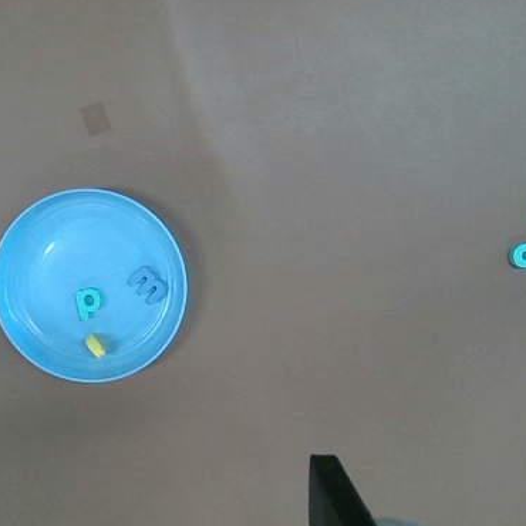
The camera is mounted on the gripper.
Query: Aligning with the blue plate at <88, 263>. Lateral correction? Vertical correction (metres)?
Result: left: 0.088 m, then up: 0.022 m
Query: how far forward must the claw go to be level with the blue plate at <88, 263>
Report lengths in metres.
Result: 0.410 m
